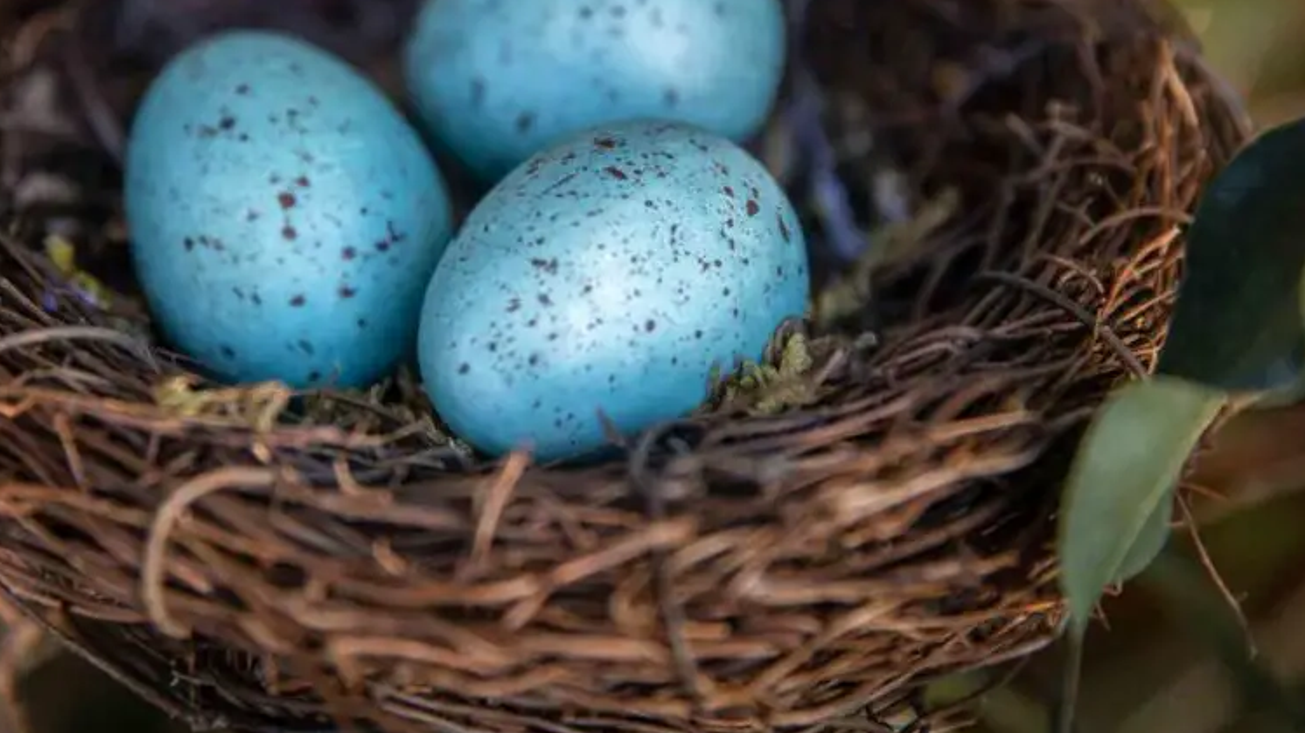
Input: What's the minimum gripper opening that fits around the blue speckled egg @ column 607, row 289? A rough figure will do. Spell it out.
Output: two centimetres
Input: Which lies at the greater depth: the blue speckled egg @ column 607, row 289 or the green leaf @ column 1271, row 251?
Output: the blue speckled egg
